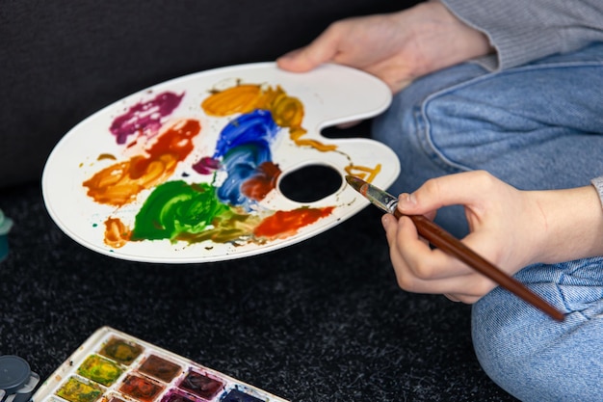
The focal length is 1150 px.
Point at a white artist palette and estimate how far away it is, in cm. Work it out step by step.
Location: (216, 164)
Edges: (45, 201), (386, 106)
Size in the image = sqrt((386 - 45)**2 + (201 - 106)**2) = 354 px
Physical size ~ 30.8 cm
Distance = focal length * physical size / size in the image = 1150 * 30.8 / 354 = 100.1 cm
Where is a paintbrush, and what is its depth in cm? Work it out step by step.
Location: (452, 247)
Edges: (346, 177), (562, 318)
Size in the image = sqrt((562 - 346)**2 + (318 - 177)**2) = 258 px
Physical size ~ 18.2 cm
Distance = focal length * physical size / size in the image = 1150 * 18.2 / 258 = 81.1 cm
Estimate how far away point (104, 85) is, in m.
1.14
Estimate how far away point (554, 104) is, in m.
1.05
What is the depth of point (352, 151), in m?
1.01
